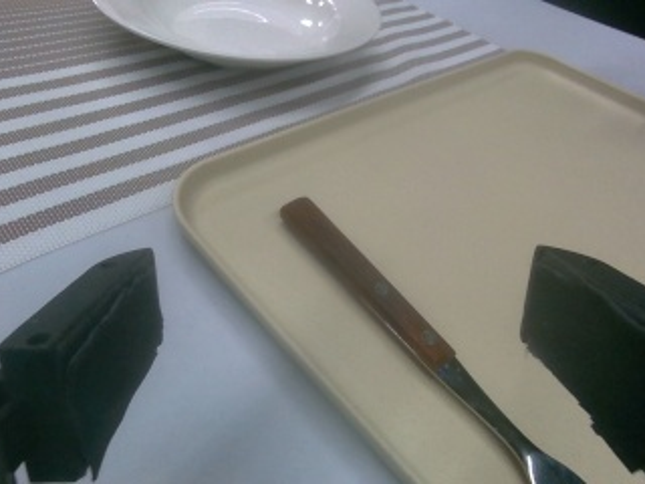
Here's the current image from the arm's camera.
What's the camera's distance to the point at x=607, y=226? 10.3 inches.
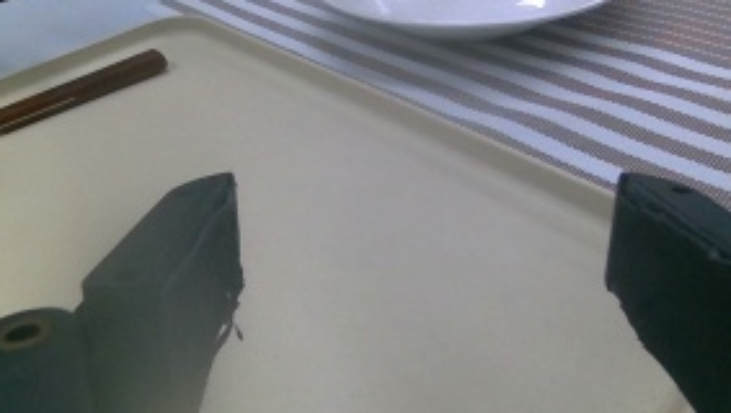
What's the camera's distance to the point at x=370, y=122? 10.9 inches.
